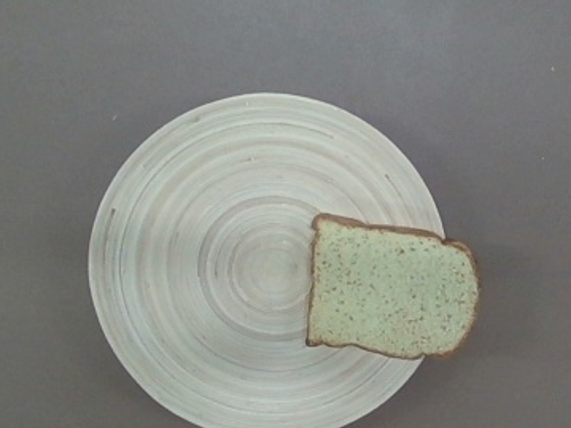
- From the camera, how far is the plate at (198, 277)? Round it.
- 21 inches
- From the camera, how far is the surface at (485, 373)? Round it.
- 22 inches
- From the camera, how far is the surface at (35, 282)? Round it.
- 22 inches
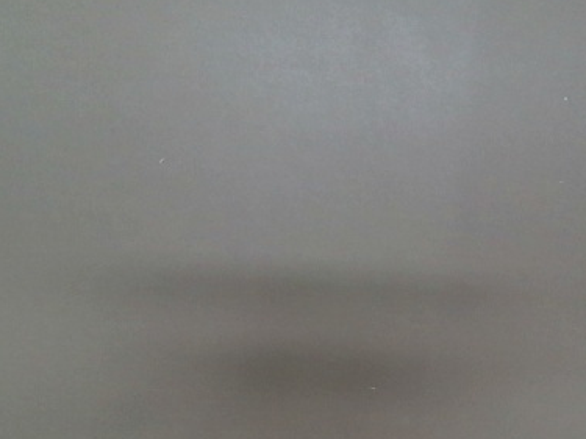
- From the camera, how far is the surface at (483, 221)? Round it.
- 22 inches
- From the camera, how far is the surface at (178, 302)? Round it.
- 23 inches
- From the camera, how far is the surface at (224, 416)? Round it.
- 23 inches
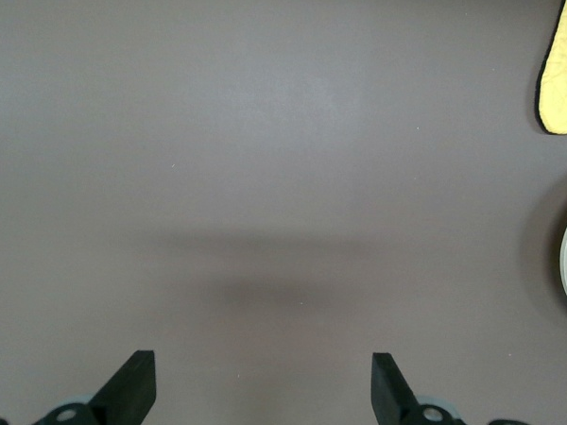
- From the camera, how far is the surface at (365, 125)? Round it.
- 21 inches
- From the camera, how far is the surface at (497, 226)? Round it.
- 22 inches
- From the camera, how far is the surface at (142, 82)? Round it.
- 21 inches
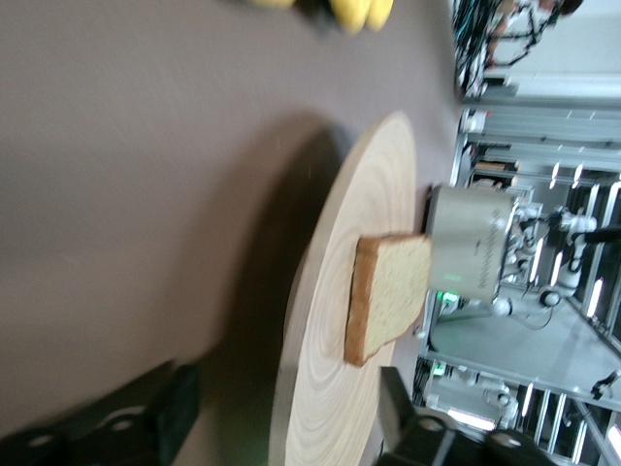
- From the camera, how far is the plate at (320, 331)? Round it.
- 9 inches
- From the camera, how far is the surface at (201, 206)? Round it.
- 6 inches
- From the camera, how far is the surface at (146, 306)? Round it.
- 5 inches
